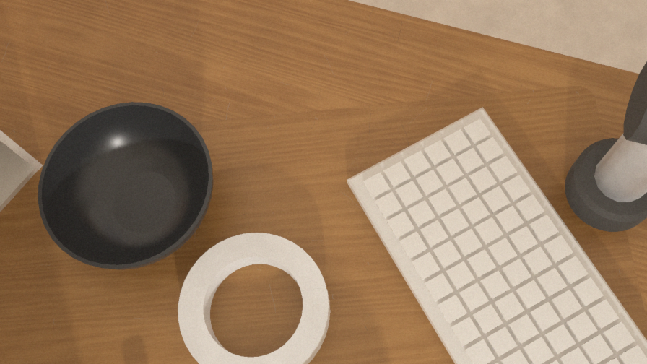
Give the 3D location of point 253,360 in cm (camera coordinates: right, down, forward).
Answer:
(-5.1, 13.2, 51.7)

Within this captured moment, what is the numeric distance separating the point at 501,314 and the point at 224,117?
0.28 metres

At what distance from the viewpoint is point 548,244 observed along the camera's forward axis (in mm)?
540

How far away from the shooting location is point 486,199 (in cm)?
55.5

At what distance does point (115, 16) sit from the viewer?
656 millimetres

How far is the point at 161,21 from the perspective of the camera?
65.1cm

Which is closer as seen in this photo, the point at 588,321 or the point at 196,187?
the point at 588,321

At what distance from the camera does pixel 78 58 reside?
0.64 meters

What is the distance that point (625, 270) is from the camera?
0.55 metres

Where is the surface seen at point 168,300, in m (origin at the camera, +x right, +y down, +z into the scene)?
(-0.124, 0.095, 0.561)

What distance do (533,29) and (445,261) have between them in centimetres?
123.4

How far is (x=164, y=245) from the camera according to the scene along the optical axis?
563 mm

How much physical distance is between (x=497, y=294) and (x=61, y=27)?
458 millimetres

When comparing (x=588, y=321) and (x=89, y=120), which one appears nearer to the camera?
(x=588, y=321)

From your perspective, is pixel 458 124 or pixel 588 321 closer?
pixel 588 321

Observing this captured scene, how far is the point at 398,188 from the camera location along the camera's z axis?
1.847ft

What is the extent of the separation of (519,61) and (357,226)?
206mm

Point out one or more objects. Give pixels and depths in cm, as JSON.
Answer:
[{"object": "bowl", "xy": [126, 185], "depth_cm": 59.3}]
